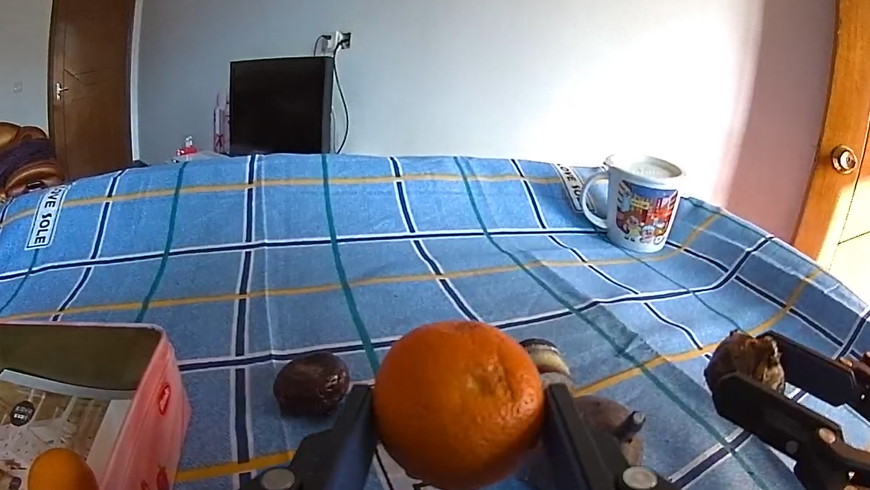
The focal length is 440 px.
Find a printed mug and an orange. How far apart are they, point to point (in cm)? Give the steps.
Printed mug: at (644, 182), depth ≈ 43.0 cm
Orange: at (456, 400), depth ≈ 9.7 cm
Gap across the image ≈ 24.0 cm
Depth gap = 43.0 − 9.7 = 33.3 cm
Distance = √(gap across the image² + depth gap²) = √(24.0² + 33.3²) = 41.0 cm
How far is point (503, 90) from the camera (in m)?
1.276
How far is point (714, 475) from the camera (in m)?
0.183
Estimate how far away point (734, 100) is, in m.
0.908
